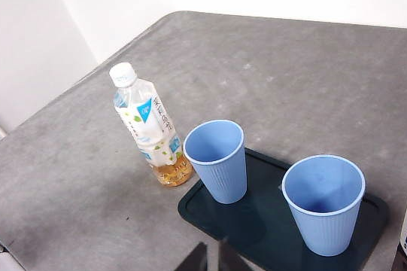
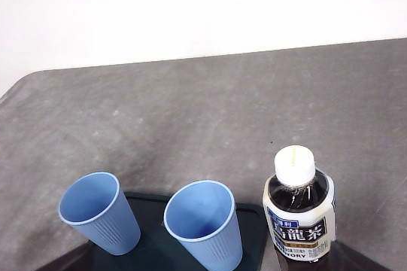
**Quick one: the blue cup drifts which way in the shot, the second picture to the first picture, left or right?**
Right.

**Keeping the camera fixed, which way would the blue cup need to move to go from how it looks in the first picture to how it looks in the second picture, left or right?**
Left.

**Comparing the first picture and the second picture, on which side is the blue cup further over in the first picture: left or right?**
Right.

